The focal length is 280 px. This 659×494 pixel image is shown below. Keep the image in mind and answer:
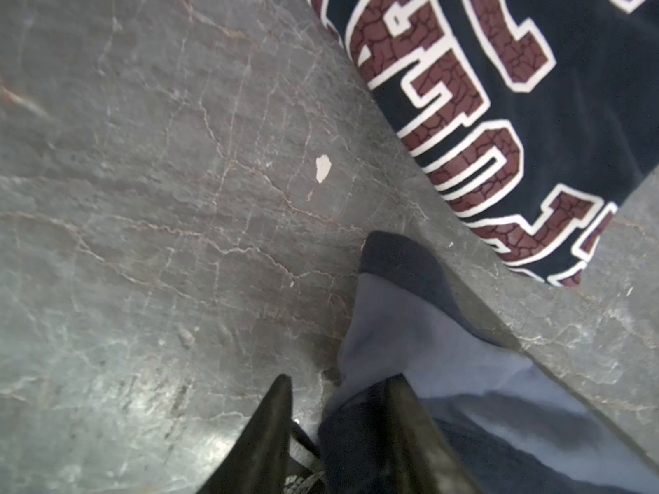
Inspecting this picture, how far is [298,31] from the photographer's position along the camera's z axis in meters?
0.110

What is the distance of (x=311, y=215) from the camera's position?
0.112 m

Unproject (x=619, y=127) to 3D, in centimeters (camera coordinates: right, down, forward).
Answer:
(11.4, -4.4, 10.3)

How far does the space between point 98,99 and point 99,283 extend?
59mm

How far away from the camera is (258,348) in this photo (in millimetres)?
108

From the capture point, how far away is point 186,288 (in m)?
0.103

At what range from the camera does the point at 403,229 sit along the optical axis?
0.120 meters

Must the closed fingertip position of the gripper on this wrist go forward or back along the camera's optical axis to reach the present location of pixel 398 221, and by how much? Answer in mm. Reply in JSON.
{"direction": "forward", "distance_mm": 24}

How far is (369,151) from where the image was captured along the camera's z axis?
0.381ft

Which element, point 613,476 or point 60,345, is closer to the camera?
point 60,345

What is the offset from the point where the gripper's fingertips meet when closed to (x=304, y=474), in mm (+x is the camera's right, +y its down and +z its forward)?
(-12, 35, 16)

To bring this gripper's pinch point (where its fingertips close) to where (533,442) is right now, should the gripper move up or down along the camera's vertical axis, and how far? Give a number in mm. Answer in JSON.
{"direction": "down", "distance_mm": 35}

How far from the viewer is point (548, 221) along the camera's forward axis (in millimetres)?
96

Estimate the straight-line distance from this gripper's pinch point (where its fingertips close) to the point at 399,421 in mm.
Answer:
25

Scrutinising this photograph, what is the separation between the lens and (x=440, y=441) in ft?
0.233

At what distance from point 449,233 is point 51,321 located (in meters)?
0.152

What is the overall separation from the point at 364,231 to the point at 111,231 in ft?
0.302

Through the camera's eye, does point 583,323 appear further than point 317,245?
Yes

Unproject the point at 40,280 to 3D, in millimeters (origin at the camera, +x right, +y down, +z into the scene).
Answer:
(-95, 10, 95)

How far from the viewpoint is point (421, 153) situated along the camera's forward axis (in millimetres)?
98

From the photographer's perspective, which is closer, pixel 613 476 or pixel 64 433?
pixel 64 433

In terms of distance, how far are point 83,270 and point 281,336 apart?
0.232ft

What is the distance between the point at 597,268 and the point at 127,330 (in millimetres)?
216

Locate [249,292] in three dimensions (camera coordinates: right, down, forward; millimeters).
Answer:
(-30, 16, 108)

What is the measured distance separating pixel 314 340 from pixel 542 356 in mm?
115
